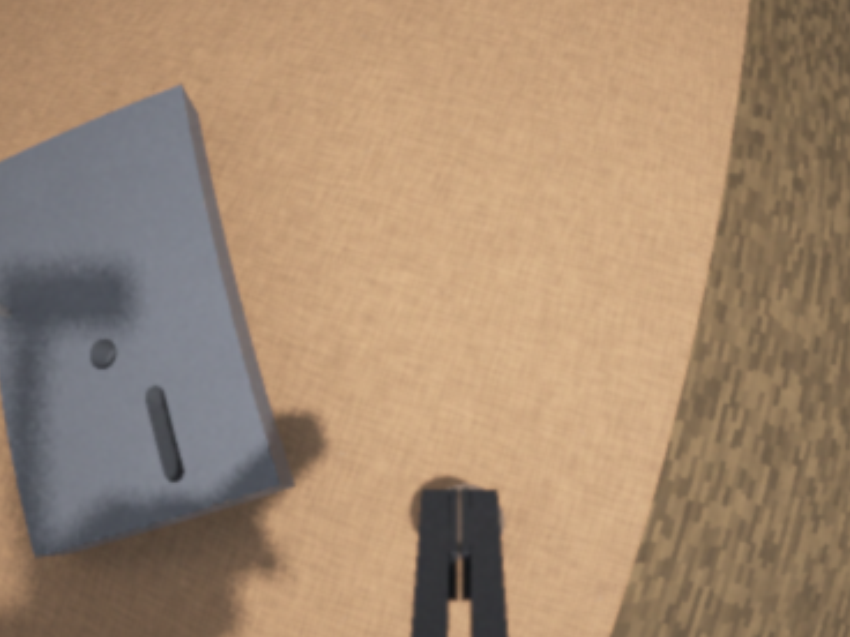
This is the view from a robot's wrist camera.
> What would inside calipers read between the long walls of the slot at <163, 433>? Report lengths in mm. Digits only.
9
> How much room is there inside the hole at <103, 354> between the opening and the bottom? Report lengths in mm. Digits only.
16
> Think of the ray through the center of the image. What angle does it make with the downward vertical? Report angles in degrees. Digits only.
15
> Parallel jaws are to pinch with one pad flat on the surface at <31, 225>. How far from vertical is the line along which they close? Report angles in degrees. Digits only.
0
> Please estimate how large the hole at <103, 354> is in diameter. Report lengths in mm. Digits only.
14
